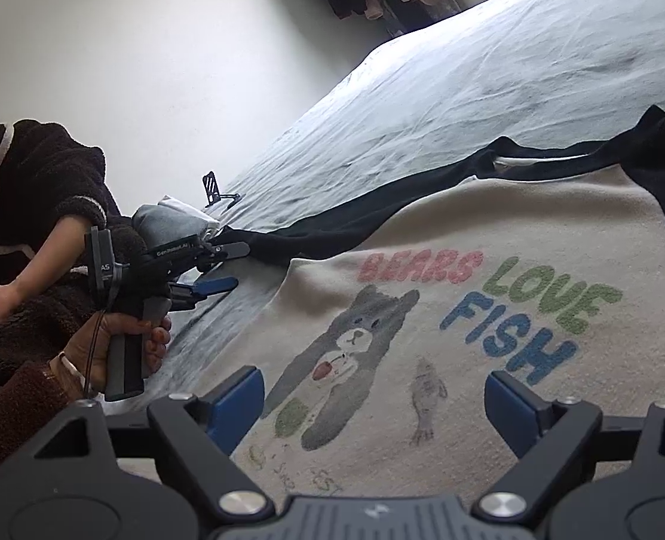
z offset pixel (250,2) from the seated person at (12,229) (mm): 1439
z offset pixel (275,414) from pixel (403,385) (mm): 59
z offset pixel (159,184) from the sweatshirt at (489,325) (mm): 1714
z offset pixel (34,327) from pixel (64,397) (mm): 213
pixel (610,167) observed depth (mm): 221
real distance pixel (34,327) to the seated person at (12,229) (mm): 241
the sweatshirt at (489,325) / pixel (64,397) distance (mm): 404
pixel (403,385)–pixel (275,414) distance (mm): 101
